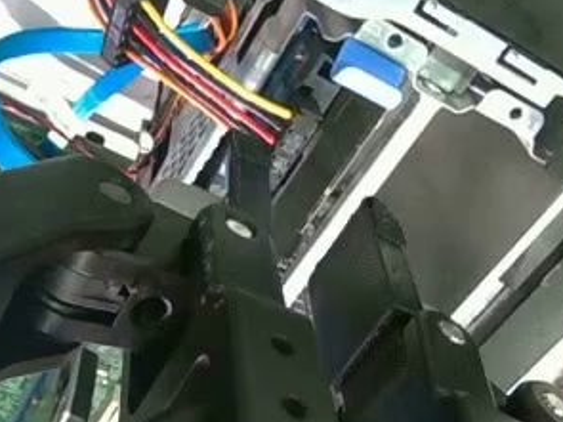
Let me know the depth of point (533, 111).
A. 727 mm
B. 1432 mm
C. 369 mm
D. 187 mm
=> D
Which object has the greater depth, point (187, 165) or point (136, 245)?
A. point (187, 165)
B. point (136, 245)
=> A
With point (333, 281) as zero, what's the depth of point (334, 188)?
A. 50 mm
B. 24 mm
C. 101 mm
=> A
